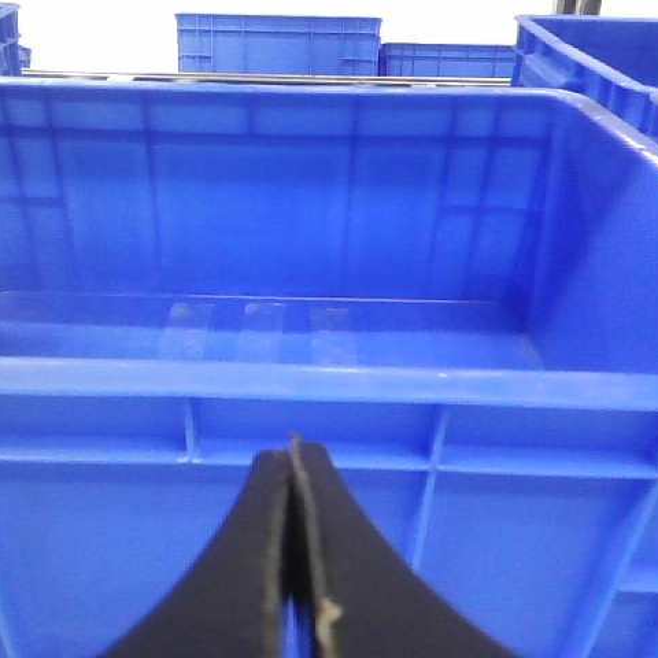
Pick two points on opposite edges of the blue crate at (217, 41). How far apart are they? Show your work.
Real size ≈ 41.8 cm
Edges: (178, 42), (378, 46)
Size in the image = √((378 - 178)² + (46 - 42)²) = 200 px
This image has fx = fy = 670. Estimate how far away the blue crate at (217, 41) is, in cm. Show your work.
Distance = focal length × real size / size in the image = 670 × 41.8 / 200 = 140.0 cm
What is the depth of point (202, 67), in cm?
143.7
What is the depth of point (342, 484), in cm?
9.8
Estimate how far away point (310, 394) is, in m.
0.172
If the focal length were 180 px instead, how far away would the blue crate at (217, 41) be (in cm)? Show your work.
Distance = focal length × real size / size in the image = 180 × 41.8 / 200 = 37.6 cm
